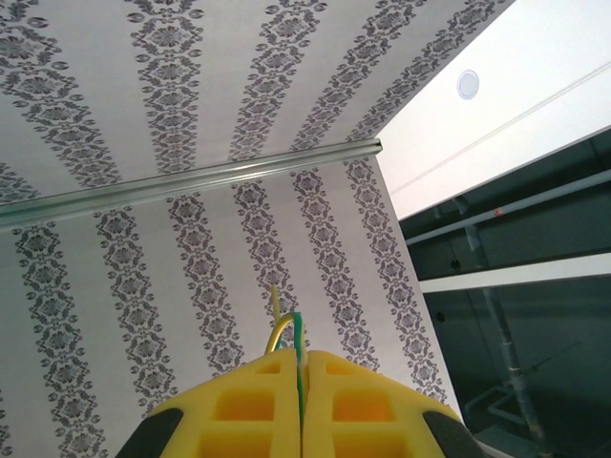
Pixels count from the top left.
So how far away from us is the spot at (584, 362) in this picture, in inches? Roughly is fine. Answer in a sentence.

The distance from the camera to the spot at (584, 362) is 84 in.

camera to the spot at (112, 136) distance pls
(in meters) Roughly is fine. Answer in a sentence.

Seen from the camera, the spot at (112, 136) lies at a depth of 0.54 m.

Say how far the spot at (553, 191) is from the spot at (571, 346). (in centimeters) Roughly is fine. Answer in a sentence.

Measured point to point, the spot at (553, 191) and the spot at (571, 346) are 97 cm apart.

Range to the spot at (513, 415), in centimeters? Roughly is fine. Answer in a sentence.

The z-distance from the camera to the spot at (513, 415) is 262 cm.

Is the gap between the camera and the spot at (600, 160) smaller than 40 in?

No

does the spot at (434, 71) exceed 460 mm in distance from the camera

Yes

